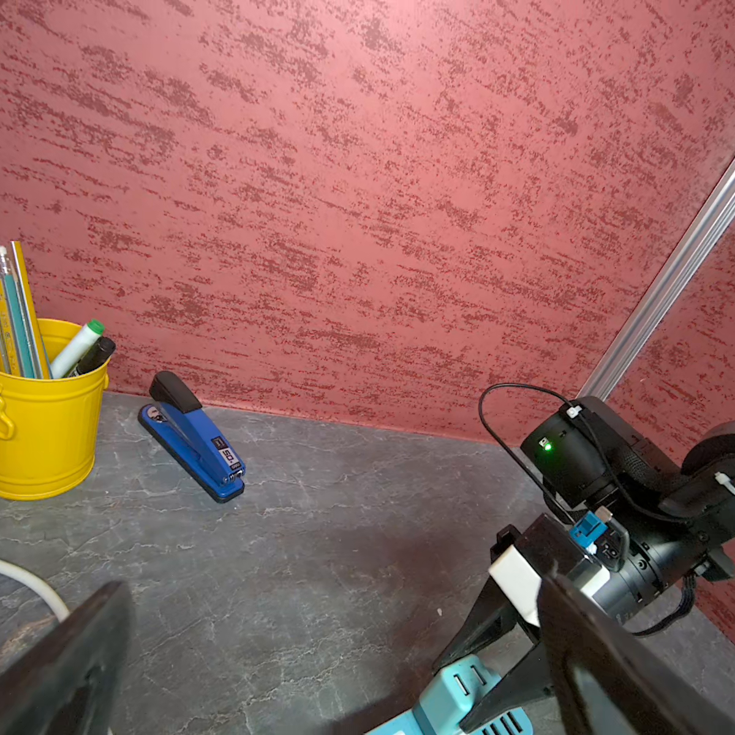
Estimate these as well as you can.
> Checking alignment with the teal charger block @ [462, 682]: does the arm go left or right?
right
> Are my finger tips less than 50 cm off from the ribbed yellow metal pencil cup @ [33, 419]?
yes
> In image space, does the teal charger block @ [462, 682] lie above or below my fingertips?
below
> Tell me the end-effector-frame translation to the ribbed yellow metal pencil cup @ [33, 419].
23.0 cm left, 9.0 cm down, 20.3 cm forward
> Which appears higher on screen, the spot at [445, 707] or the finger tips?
the finger tips
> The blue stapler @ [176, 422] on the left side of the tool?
yes
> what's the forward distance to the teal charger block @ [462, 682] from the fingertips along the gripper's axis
9.3 cm
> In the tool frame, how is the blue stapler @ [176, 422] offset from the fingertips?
16.8 cm left, 16.3 cm down, 30.7 cm forward
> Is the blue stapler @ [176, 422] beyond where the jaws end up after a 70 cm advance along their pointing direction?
no
